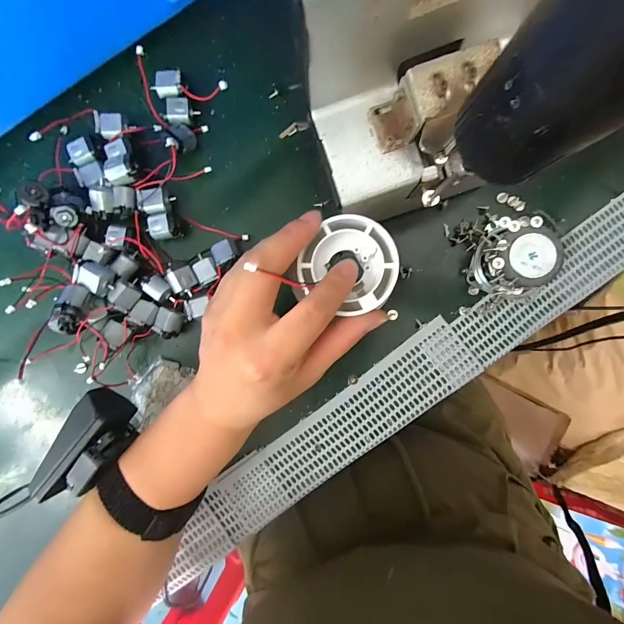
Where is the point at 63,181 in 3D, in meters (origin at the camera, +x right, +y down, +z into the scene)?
(-0.196, -0.103, 0.247)

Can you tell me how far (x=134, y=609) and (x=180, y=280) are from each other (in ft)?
0.73

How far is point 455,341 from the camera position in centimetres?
24.7

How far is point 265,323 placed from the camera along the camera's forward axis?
153 mm

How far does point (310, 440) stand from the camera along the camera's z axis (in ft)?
0.83

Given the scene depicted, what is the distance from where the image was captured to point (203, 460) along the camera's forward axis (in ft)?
0.65

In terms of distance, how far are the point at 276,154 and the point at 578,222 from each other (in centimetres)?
25.2

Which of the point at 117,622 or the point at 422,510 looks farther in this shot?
the point at 422,510

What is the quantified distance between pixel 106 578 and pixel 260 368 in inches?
7.04

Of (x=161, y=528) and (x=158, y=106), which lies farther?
(x=158, y=106)

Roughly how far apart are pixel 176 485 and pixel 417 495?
20.5cm

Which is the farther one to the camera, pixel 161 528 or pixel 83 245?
pixel 83 245

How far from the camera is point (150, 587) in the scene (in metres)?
0.21

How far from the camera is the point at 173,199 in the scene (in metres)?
0.25

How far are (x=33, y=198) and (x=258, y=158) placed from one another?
0.543ft

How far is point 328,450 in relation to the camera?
25.3 centimetres

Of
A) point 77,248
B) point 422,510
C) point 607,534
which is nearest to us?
point 77,248

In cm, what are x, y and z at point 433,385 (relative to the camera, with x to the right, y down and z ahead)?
(9.6, 5.8, 24.6)

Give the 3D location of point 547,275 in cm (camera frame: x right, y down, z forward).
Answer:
(16.4, -2.6, 21.7)

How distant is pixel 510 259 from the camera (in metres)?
0.22

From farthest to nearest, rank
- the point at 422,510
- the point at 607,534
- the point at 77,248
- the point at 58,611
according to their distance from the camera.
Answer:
the point at 607,534 → the point at 422,510 → the point at 77,248 → the point at 58,611

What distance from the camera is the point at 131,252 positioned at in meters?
0.24

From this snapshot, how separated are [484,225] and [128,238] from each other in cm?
27.9
